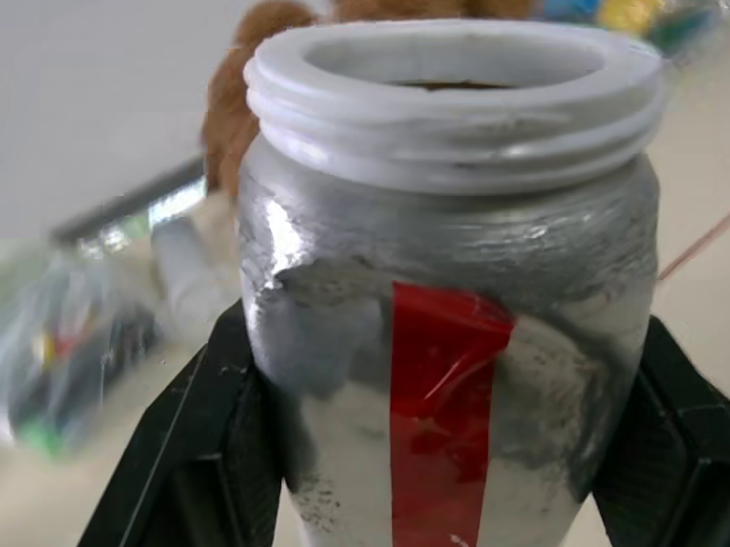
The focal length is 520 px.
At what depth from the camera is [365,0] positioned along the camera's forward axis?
0.695ft

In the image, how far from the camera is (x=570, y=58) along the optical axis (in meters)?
0.063

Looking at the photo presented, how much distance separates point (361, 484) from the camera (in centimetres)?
6.6

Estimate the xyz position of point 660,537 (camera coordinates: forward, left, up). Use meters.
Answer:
(0.061, -0.035, -0.032)

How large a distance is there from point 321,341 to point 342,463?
0.018 m

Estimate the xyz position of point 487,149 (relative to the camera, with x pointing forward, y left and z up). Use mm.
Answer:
(49, -12, 12)

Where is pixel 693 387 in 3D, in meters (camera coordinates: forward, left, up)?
(0.062, -0.040, -0.014)

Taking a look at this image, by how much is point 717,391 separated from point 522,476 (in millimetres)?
26

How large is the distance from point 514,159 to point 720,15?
41.8 cm

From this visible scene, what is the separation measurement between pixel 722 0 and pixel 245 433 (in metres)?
0.450

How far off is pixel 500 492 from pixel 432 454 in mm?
11

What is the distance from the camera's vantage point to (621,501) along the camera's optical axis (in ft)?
0.226

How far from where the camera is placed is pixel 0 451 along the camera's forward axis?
0.231 metres

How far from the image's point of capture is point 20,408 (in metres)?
0.240

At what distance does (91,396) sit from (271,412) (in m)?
0.199

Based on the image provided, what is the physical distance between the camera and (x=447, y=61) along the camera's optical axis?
0.068 m

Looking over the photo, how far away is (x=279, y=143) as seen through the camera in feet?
0.190

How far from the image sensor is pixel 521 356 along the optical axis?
0.180ft
